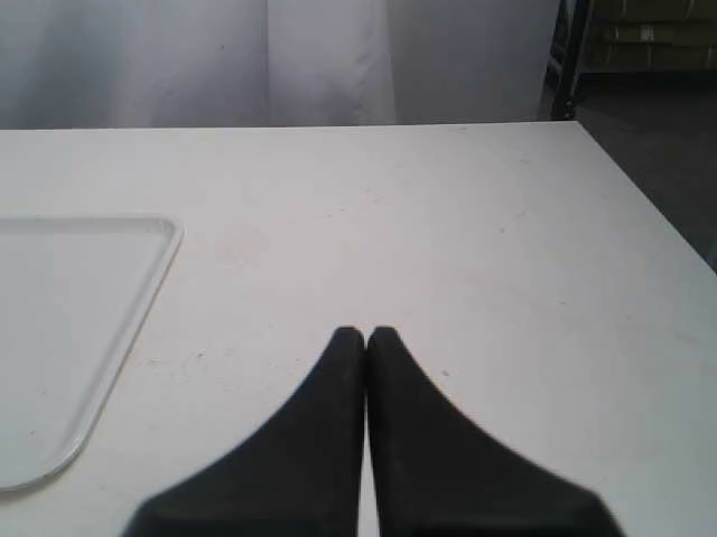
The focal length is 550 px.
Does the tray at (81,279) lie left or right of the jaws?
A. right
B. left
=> B
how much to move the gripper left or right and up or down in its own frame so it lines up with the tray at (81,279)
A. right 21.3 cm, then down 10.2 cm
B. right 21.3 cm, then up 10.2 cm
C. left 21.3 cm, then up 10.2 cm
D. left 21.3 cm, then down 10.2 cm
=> D
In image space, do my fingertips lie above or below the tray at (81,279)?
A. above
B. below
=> B
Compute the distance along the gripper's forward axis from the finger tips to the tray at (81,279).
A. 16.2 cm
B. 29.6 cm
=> B
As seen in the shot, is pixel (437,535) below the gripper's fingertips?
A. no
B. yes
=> B
